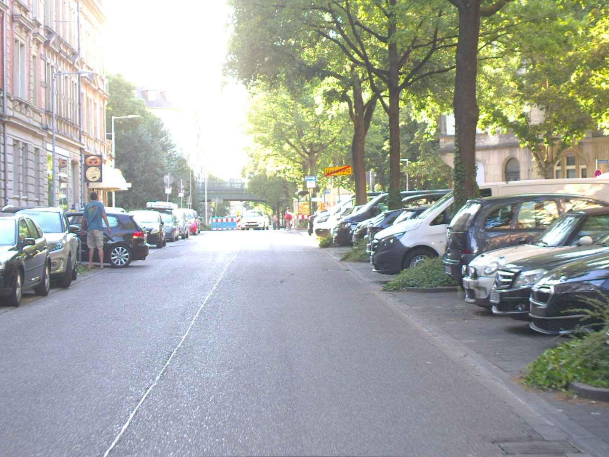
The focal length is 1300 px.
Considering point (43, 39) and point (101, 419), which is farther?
point (43, 39)

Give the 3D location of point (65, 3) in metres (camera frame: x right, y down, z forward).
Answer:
(-10.70, -9.98, 58.18)

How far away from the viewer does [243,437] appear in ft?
28.3

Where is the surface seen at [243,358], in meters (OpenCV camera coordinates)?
(-0.61, 1.30, 13.14)

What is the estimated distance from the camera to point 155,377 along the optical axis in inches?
464

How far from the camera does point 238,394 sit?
34.6ft

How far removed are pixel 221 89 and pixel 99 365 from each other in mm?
37935

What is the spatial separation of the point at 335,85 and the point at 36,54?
1180 centimetres

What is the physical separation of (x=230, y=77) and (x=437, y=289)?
2699cm

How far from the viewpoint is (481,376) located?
38.2 feet

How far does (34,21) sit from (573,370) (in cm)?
4107

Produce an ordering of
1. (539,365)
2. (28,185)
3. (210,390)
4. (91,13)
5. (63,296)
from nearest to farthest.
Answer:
(210,390), (539,365), (63,296), (28,185), (91,13)

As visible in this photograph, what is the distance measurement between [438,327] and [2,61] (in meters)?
32.2

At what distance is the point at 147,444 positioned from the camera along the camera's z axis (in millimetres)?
8407

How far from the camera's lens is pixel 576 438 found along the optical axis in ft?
28.6

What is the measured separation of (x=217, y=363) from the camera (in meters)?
12.7

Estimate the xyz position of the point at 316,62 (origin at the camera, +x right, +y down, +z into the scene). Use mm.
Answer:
(394, -5565, 44060)

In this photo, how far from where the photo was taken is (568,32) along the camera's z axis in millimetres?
35314

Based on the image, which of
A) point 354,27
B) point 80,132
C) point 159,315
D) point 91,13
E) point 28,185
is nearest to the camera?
point 159,315

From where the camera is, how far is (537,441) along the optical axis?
28.2 ft

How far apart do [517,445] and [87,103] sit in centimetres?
5785

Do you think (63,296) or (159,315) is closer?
(159,315)

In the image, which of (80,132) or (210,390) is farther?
(80,132)
